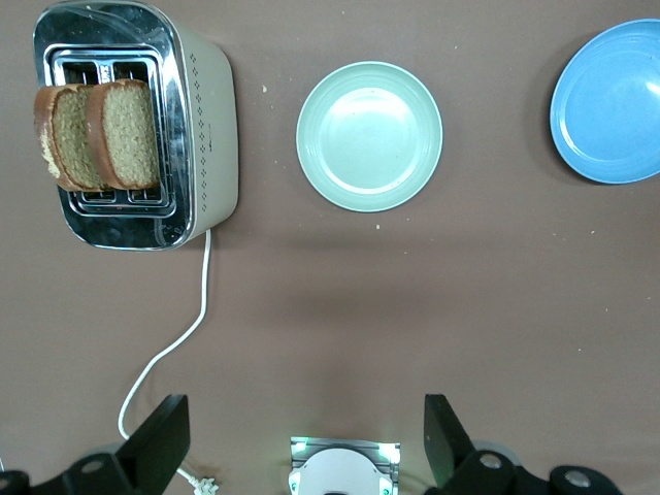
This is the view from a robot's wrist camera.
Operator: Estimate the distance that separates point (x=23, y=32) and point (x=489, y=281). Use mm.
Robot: It comes to 763 mm.
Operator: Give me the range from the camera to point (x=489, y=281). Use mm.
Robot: Close to 612 mm.
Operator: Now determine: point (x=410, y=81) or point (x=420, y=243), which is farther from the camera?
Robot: Farther: point (x=420, y=243)
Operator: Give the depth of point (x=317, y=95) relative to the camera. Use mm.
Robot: I'd estimate 535 mm.
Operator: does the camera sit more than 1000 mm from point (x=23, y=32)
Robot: nope
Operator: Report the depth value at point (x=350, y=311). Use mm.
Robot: About 642 mm.
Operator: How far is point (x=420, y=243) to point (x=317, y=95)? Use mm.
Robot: approx 259 mm
